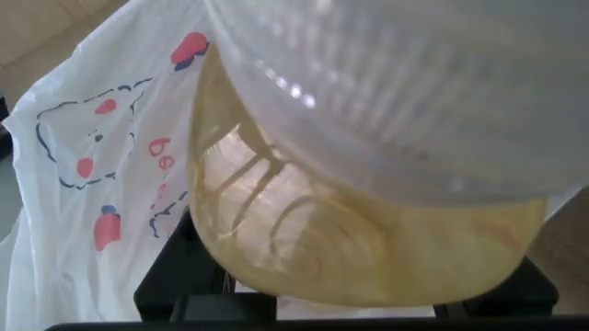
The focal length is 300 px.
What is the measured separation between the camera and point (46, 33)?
424 mm

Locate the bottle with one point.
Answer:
(369, 202)

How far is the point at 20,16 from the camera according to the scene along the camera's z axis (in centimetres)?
40.1
